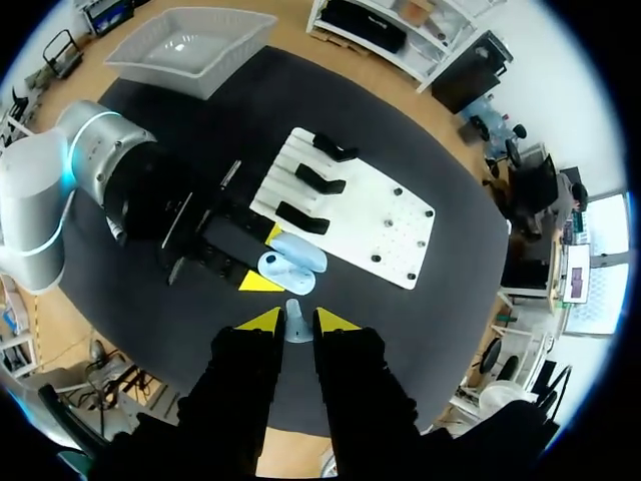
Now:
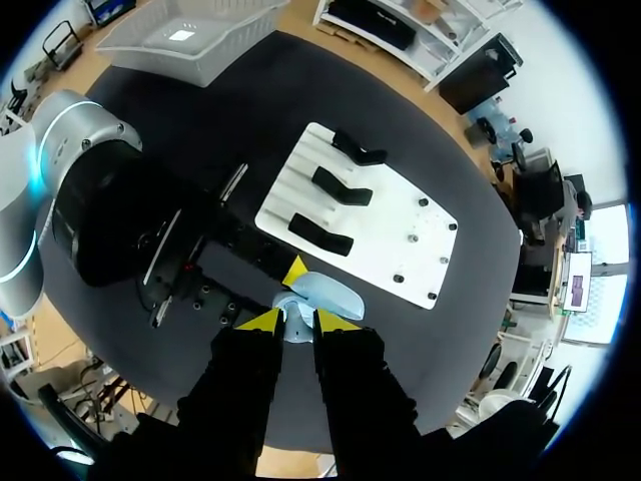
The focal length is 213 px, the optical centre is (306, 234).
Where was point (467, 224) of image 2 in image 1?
[444, 212]
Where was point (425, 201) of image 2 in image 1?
[399, 191]
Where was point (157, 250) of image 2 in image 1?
[174, 221]
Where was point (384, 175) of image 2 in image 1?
[358, 169]
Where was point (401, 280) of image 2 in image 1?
[378, 259]
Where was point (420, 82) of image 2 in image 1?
[412, 84]
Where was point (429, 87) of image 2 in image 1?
[421, 88]
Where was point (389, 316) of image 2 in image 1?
[369, 293]
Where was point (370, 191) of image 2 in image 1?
[343, 182]
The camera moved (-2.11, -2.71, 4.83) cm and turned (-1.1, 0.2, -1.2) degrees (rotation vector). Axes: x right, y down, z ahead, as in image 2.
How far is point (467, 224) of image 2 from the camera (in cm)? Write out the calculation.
In image 1: (444, 212)
Lens distortion: too large to triangulate
Depth: about 32.0 cm
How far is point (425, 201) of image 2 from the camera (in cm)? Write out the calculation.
In image 1: (399, 191)
Lens distortion: too large to triangulate
Depth: about 28.0 cm
